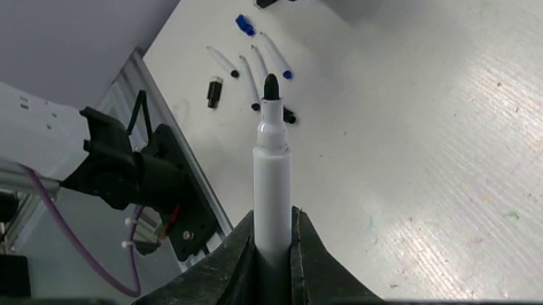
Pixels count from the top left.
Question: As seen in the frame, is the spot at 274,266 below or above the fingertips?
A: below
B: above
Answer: A: below

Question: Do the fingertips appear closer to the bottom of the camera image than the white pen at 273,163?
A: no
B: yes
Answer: B: yes

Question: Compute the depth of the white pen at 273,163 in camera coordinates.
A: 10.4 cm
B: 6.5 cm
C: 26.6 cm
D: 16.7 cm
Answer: A: 10.4 cm

